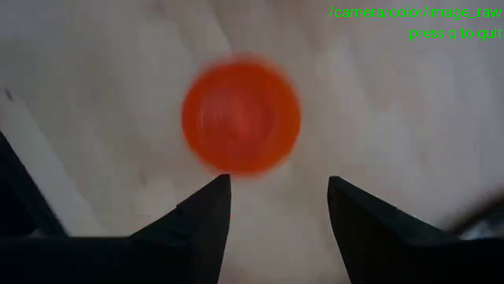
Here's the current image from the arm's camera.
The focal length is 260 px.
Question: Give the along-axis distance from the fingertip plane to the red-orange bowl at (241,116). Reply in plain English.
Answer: The red-orange bowl at (241,116) is 7.4 inches ahead.

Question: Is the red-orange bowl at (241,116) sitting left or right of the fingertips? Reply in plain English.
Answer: Left!

